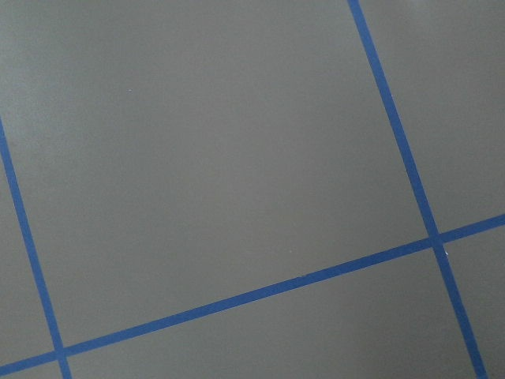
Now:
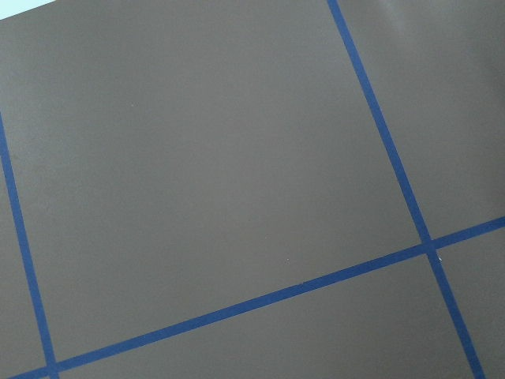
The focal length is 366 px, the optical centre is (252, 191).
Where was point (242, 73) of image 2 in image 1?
[245, 54]
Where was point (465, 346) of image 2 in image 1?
[466, 339]
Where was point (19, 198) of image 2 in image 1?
[19, 186]
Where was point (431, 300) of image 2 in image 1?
[435, 294]
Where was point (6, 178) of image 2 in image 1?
[5, 165]
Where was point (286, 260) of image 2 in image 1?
[289, 253]
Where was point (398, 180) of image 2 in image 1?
[407, 171]
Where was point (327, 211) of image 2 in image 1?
[332, 203]
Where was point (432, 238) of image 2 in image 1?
[440, 231]
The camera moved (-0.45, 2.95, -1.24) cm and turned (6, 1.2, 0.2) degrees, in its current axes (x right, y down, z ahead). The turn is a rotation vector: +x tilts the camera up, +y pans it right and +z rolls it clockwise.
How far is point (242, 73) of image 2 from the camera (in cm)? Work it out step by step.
Same point in image 1: (245, 54)
Lens distortion: small
With the camera's turn undone = (245, 54) rotated by (-6, -1.2, -0.2) degrees = (237, 96)
Disparity in y = 96 - 73 = 23 px
Pixels from centre = 96 - 191 = -95 px
Depth = (focal length · move down - pixels from centre · move ahead) / disparity = (366 · 2.95 - (-95) · (-1.24)) / 23 = (1079.7 - 117.8) / 23 = 961.9 / 23 = 41.8 cm
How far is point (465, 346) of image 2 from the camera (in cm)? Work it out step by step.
Same point in image 1: (466, 339)
Lens distortion: small
With the camera's turn undone = (466, 339) rotated by (-6, -1.2, -0.2) degrees = (467, 383)
Disparity in y = 383 - 346 = 37 px
Pixels from centre = 383 - 191 = 192 px
Depth = (focal length · move down - pixels from centre · move ahead) / disparity = (366 · 2.95 - 192 · (-1.24)) / 37 = (1079.7 - (-238.08)) / 37 = 1317.78 / 37 = 35.6 cm
